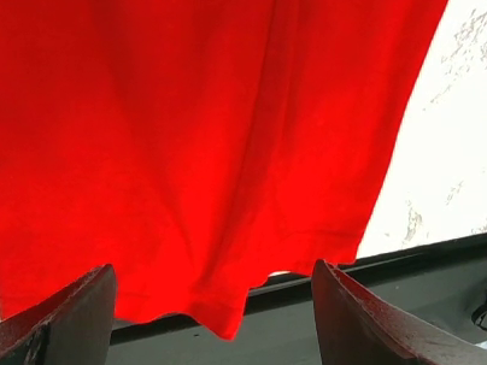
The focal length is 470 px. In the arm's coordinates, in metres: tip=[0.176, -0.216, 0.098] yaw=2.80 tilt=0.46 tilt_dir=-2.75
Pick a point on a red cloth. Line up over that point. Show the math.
Red cloth: pixel (183, 94)
Where the gripper would land: (148, 163)
Error right in the image ≈ 0.017 m
Error up in the image ≈ 0.032 m
Image right, in the arm's axes = (cos(yaw), sin(yaw)) = (cos(2.80), sin(2.80)) = (-0.942, 0.335)
Image up, in the arm's axes = (-sin(yaw), cos(yaw)) = (-0.335, -0.942)
Move = error right · image right + error up · image up = 0.017 · (-0.942, 0.335) + 0.032 · (-0.335, -0.942) = (-0.027, -0.024) m
Goal = tip + move = (0.176, -0.216) + (-0.027, -0.024) = (0.149, -0.240) m
Length of the move = √((-0.027)² + (-0.024)²) = 0.036 m
Lined up to begin with (within 0.02 m)? 0.036 ≥ 0.02, so no
